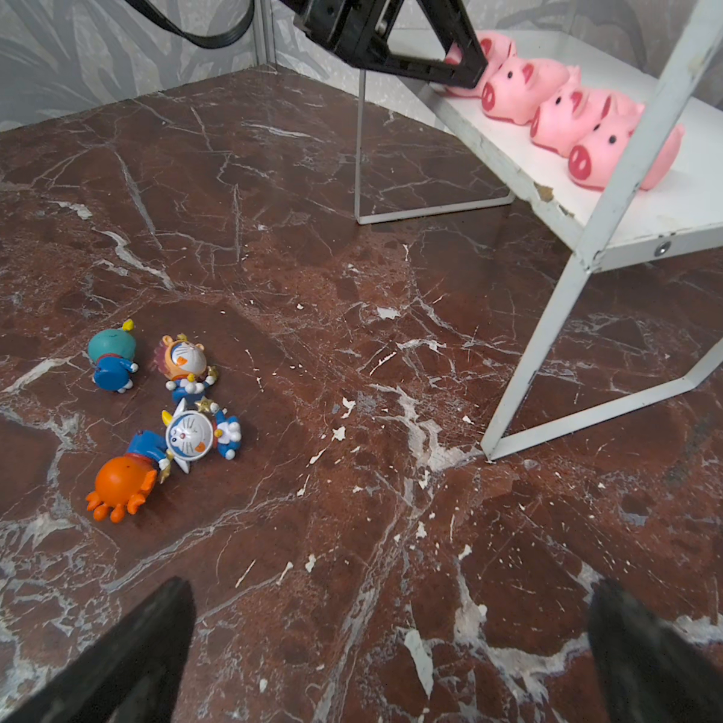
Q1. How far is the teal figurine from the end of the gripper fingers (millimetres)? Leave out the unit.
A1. 278

